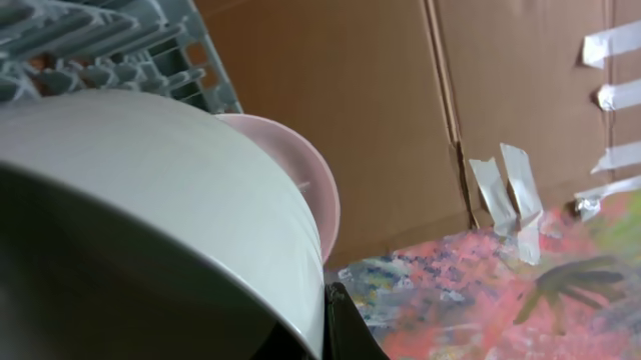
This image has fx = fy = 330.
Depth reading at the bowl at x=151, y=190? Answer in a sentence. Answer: It's about 2.3 in away.
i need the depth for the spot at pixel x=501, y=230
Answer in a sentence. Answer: It's 30.0 in away.
